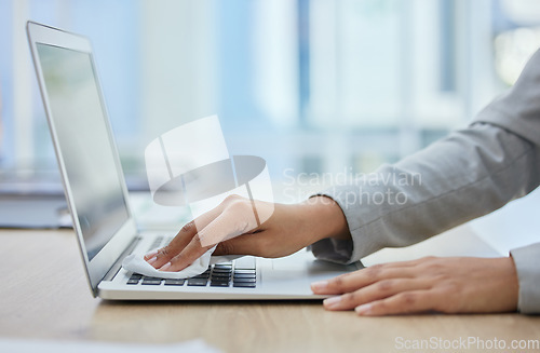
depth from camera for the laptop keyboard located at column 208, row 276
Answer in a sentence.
I'd say 71.3cm.
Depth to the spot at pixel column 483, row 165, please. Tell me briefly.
About 84.7cm from the camera.
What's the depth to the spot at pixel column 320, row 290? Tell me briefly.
About 68.7cm from the camera.
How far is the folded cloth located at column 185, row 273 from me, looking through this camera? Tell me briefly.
Looks like 69.8cm.
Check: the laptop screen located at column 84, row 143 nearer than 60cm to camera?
nope
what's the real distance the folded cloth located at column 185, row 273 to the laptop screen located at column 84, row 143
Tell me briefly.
Just about 16.0cm.
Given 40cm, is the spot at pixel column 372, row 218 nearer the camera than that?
nope
